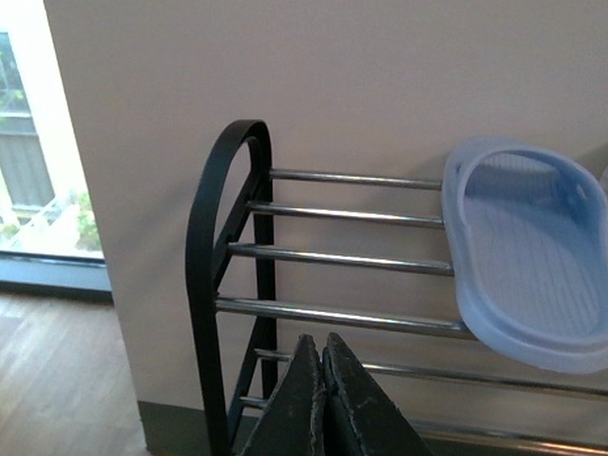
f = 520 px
Tell me how far into the scene the surface at column 472, row 68 sits, measured from the camera. Use a full sentence.
The distance from the camera to the surface at column 472, row 68 is 42.8 cm.
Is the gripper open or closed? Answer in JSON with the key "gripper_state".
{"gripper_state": "closed"}
What's the distance to the surface at column 214, row 271 from the camera position? Use a full sentence.
The range from the camera to the surface at column 214, row 271 is 31.8 cm.
What's the depth of the blue slipper at column 533, row 254 in this frame? Use a full sentence.
Looking through the camera, the blue slipper at column 533, row 254 is about 32.6 cm away.
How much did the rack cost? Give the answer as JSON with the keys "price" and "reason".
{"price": null, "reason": "The price can't be told from the photo"}
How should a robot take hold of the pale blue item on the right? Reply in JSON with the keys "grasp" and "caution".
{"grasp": "Pinch the rim at an exposed edge, with one finger on each side of the wall", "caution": "Grip gently and lift it clear of the metal bars before moving it away"}
